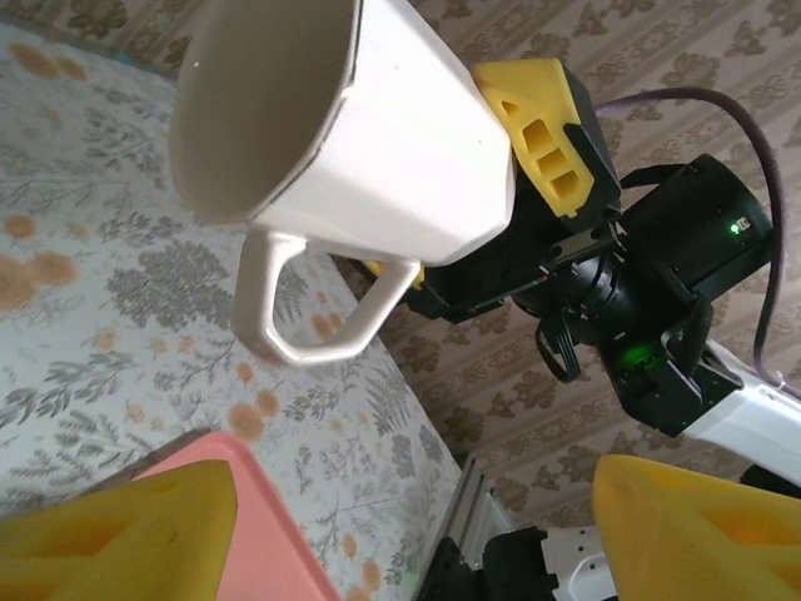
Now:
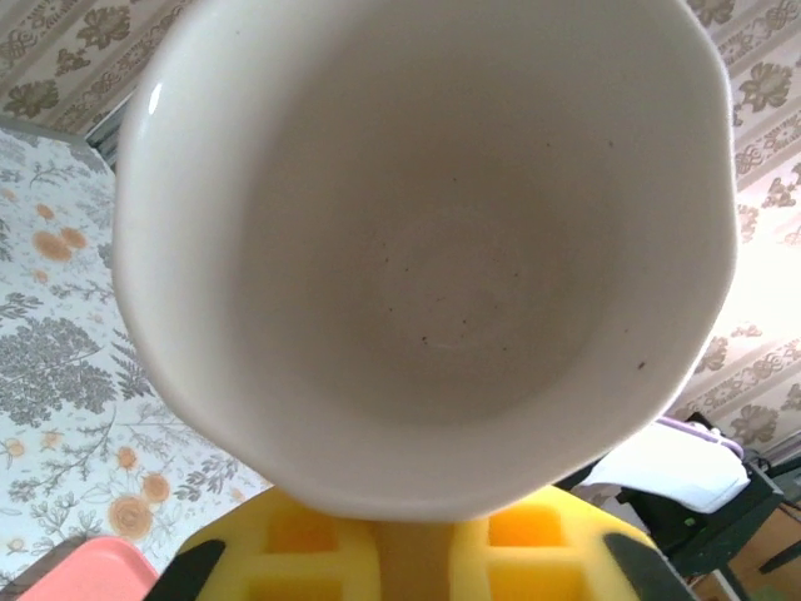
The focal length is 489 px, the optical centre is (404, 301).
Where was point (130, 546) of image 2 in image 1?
[244, 446]
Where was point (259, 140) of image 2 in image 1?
out of view
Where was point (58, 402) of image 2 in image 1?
[193, 314]
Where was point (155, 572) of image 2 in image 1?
[263, 473]
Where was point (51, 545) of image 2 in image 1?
[183, 430]
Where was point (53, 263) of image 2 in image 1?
hidden
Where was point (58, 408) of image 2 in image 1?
[193, 319]
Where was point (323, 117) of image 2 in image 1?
out of view
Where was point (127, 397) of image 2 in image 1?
hidden
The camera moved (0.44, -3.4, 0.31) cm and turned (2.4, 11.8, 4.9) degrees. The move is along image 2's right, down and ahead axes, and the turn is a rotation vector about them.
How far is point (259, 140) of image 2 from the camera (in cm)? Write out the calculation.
In image 1: out of view, so can't triangulate
Depth: about 8.7 cm
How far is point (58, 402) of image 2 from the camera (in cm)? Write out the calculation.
In image 1: (193, 314)
Lens distortion: small
Without the rotation = (193, 314) rotated by (-2.4, -11.8, -4.9) degrees = (62, 362)
Disparity in y = 362 - 402 = -40 px
Pixels from centre = 362 - 301 = 61 px
Depth = (focal length * move down - pixels from centre * move ahead) / disparity = (489 * (-3.4) - 61 * 0.31) / (-40) = (-1662.6 - 18.91) / (-40) = -1681.51 / (-40) = 42.0 cm
